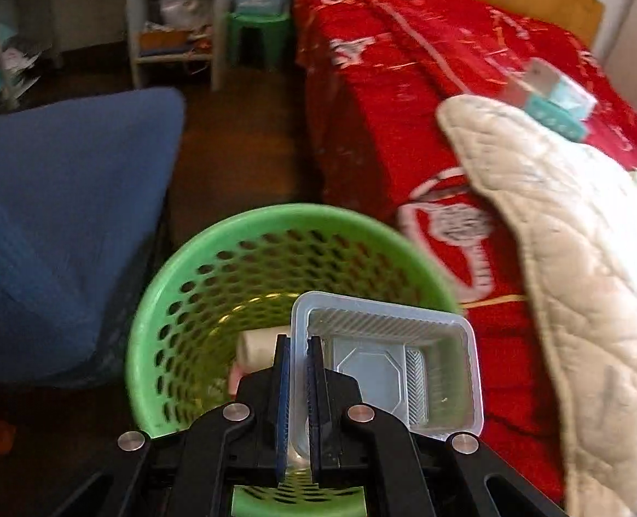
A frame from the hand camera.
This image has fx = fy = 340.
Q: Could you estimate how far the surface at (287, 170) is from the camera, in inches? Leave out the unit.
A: 40.5
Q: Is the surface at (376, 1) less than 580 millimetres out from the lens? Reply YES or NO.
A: NO
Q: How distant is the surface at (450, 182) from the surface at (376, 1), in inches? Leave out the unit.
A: 32.6
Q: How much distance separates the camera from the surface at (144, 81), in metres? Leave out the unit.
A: 1.160
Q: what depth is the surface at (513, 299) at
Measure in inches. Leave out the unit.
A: 10.2
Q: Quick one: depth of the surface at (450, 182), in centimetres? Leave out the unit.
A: 35.4
